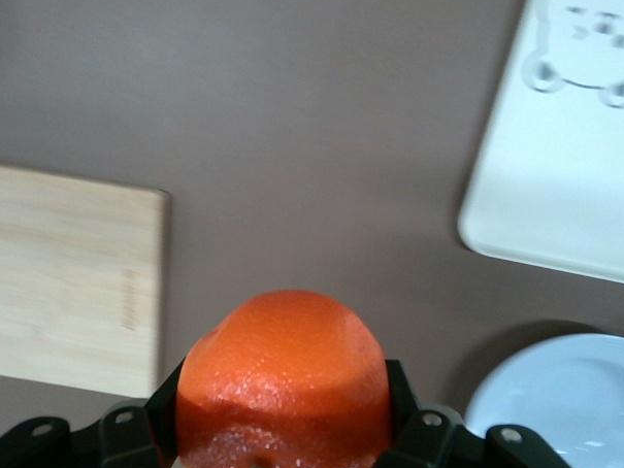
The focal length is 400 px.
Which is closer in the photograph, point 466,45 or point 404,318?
point 466,45

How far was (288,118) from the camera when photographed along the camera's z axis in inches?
14.57

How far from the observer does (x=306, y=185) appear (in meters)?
0.386

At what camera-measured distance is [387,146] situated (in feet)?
1.224

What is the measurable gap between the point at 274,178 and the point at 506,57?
23.4cm

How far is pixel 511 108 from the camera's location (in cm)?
35.6

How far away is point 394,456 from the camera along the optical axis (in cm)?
8.8

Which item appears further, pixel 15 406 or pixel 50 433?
pixel 15 406

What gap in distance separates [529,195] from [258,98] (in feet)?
0.887

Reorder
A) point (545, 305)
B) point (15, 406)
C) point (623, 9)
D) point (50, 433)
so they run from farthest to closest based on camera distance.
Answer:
point (15, 406) > point (545, 305) > point (623, 9) > point (50, 433)

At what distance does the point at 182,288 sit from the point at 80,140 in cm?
17.4

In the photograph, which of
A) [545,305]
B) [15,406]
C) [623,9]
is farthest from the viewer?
[15,406]

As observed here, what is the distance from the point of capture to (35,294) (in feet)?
1.372

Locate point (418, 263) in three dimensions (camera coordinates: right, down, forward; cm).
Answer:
(10.7, 3.0, 40.3)

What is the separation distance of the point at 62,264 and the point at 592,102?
1.736 feet

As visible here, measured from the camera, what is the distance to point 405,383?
0.134m

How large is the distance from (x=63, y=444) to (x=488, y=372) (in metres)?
0.433

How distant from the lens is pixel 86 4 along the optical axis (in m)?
0.352

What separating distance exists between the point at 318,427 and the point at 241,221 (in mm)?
307

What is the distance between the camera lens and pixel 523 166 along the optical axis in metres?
0.369

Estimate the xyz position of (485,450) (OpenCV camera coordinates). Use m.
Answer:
(0.045, 0.057, 0.103)

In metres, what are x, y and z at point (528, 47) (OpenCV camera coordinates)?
(0.188, -0.161, 0.342)

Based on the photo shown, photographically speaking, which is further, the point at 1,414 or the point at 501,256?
the point at 1,414
